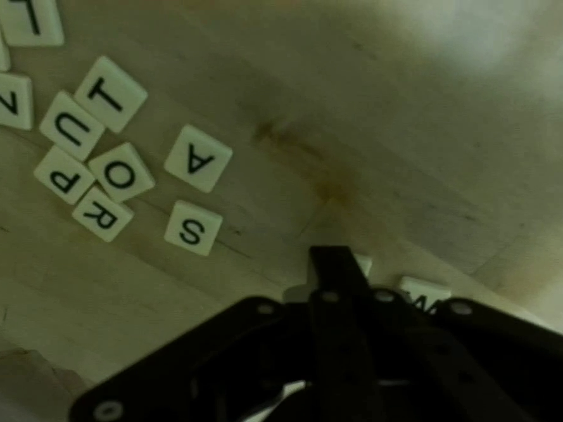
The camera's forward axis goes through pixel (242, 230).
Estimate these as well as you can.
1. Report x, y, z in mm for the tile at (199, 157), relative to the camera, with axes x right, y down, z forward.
(-15, -25, 161)
